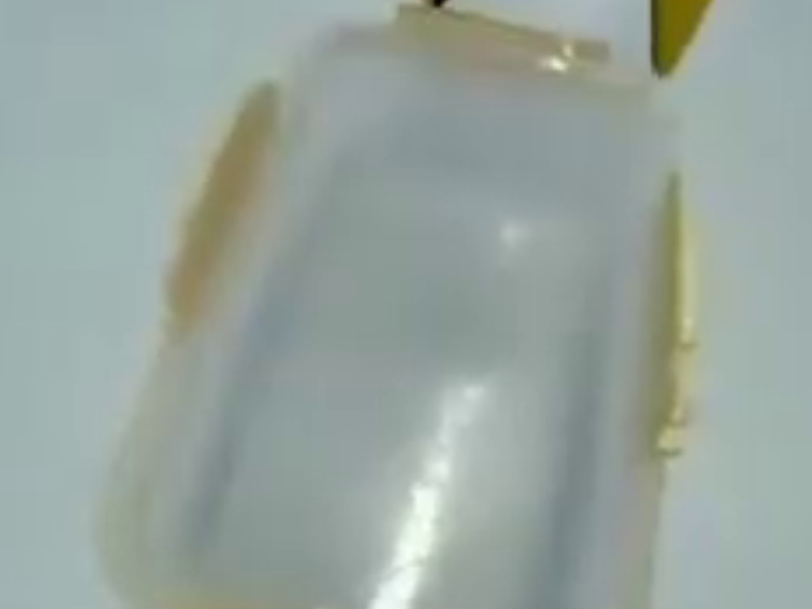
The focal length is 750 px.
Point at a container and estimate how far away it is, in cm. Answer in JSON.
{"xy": [386, 488], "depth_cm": 21.1}
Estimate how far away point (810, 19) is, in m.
0.322
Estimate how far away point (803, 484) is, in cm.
21.3
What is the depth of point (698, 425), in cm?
22.3
